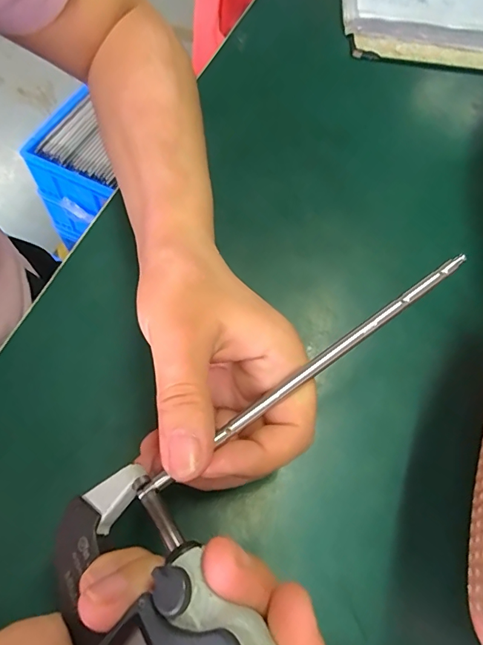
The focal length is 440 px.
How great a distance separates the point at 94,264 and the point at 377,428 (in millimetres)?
185

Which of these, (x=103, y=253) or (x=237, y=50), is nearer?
(x=103, y=253)

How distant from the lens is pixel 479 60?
1.234ft

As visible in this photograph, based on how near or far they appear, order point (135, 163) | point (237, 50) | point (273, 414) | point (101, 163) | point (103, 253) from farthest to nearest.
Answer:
1. point (101, 163)
2. point (237, 50)
3. point (103, 253)
4. point (135, 163)
5. point (273, 414)

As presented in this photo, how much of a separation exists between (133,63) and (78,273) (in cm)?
12.5

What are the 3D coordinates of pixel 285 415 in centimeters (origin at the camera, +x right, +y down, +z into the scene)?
(1.7, 3.6, 17.2)

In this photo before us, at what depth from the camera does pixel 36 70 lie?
48.40 inches

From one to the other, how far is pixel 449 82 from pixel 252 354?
332 mm

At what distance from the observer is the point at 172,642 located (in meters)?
0.119

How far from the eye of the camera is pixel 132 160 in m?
0.235

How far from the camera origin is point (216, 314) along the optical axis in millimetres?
177

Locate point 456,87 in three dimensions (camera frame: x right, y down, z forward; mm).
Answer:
(179, -195, 368)

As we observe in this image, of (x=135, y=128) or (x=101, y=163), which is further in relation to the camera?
(x=101, y=163)

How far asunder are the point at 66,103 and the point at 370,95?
71.3cm

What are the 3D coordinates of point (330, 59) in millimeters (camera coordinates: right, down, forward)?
(74, -220, 372)

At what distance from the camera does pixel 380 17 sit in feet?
1.197

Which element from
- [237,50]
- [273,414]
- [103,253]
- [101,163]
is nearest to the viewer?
[273,414]

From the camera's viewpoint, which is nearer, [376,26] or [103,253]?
[103,253]

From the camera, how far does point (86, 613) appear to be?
12.9 centimetres

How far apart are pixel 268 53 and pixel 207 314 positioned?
30.1 cm

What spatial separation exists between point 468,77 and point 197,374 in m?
0.369

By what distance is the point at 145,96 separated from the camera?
0.244 meters

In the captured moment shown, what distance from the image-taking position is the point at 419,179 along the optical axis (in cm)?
35.0
